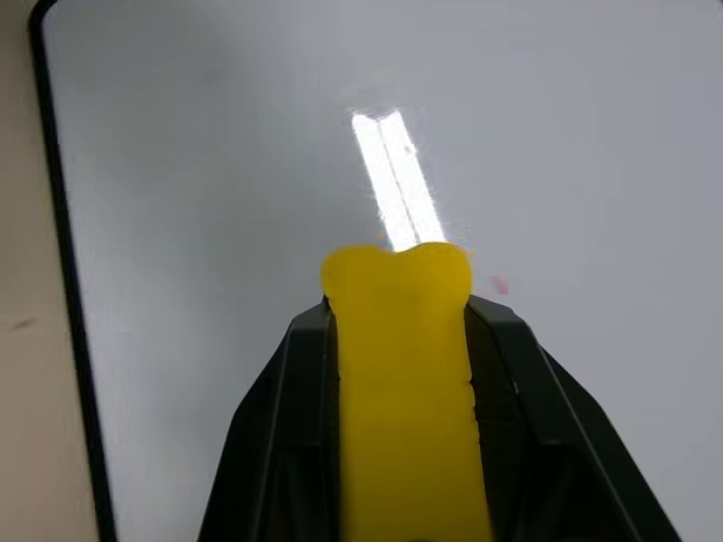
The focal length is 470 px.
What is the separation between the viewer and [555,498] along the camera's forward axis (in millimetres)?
63

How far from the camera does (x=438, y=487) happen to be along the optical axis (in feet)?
0.24

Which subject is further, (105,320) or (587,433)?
(105,320)

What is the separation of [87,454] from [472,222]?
13.8cm

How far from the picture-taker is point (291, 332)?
0.08 metres

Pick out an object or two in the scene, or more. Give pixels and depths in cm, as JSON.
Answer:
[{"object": "eraser", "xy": [398, 381], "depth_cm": 8.1}]

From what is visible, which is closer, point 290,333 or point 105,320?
point 290,333

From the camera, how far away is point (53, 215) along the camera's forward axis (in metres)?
0.15

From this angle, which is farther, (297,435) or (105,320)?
(105,320)

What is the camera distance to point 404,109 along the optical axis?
159 millimetres

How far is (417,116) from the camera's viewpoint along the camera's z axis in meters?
0.16

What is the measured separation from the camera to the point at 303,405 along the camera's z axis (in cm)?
6.4

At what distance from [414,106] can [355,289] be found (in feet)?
0.30

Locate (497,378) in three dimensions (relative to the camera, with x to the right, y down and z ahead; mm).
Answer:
(21, 16, 70)

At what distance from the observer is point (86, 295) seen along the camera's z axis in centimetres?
14.8

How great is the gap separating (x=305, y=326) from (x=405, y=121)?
10.0 centimetres

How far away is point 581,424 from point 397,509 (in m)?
0.03

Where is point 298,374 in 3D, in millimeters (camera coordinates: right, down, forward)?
(-9, 16, 70)
